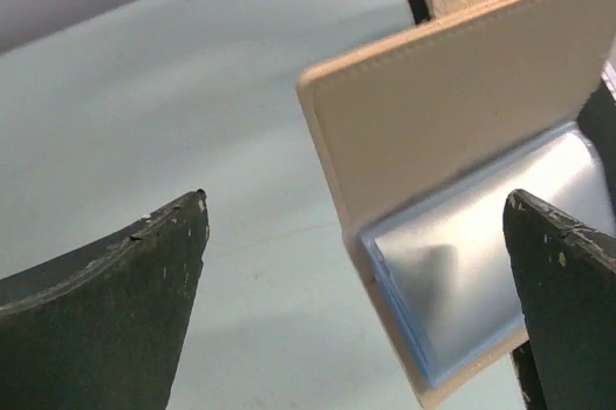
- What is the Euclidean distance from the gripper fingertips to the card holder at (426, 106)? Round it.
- Estimated at 0.04 metres.
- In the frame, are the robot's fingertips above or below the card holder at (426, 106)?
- The robot's fingertips appear below the card holder at (426, 106) in the frame.
